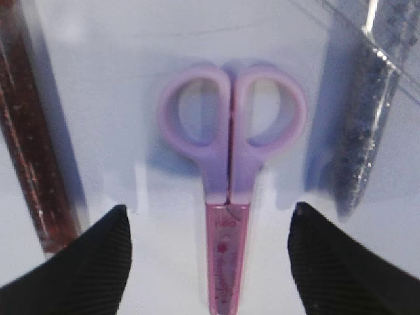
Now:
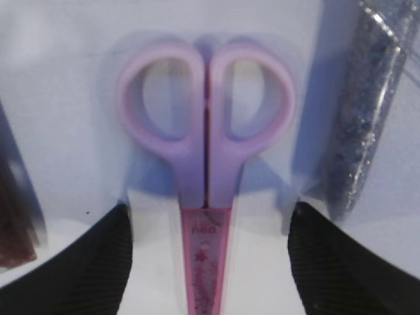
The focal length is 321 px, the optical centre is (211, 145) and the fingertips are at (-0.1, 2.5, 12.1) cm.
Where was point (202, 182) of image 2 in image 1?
[225, 181]
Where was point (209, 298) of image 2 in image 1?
[229, 288]
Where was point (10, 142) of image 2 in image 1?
[66, 139]
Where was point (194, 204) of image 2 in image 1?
[218, 201]
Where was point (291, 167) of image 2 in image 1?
[303, 169]
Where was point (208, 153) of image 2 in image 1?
[231, 156]
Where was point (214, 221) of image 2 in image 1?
[235, 216]
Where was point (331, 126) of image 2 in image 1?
[338, 135]
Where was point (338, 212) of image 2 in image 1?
[345, 208]
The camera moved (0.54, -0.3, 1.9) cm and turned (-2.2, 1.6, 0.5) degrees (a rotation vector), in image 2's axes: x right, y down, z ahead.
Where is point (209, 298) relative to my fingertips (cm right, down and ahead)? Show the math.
In image 1: (229, 288)
Lens distortion: small
Without the rotation = (229, 288) rotated by (2.2, -1.6, -0.5) degrees = (221, 273)
Parallax in y = 273 − 298 = -25 px
Pixels from centre = 273 − 145 = 128 px
Depth = (focal length × move down − pixels from centre × move ahead) / parallax = (321 × (-0.3) − 128 × 1.9) / (-25) = (-96.3 − 243.2) / (-25) = -339.5 / (-25) = 13.6 cm
Right of the camera = (x − centre x) × depth / focal length = (209 − 211) × 13.6 / 321 = -0.1 cm
Down from the camera = (y − centre y) × depth / focal length = (298 − 145) × 13.6 / 321 = 6.5 cm
Offset = (right, down, depth) − fingertips = (-0.1, 6.5, 13.6) − (-0.1, 2.5, 12.1) = (0.0, 4.0, 1.5) cm
If I closed now, would that point be between the fingertips? no
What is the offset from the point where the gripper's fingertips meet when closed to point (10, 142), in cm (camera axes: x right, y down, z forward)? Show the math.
In image 1: (66, 139)
Lens distortion: small
Without the rotation = (66, 139) rotated by (2.2, -1.6, -0.5) degrees = (55, 128)
Parallax in x = 55 − 10 = 45 px
Pixels from centre = 55 − 211 = -156 px
Depth = (focal length × move right − pixels from centre × move ahead) / parallax = (321 × 0.54 − (-156) × 1.9) / 45 = (173.34 − (-296.4)) / 45 = 469.74 / 45 = 10.4 cm
Right of the camera = (x − centre x) × depth / focal length = (10 − 211) × 10.4 / 321 = -6.5 cm
Down from the camera = (y − centre y) × depth / focal length = (142 − 145) × 10.4 / 321 = -0.1 cm
Offset = (right, down, depth) − fingertips = (-6.5, -0.1, 10.4) − (-0.1, 2.5, 12.1) = (-6.4, -2.6, -1.7) cm
If I closed now, would that point be between the fingertips? no
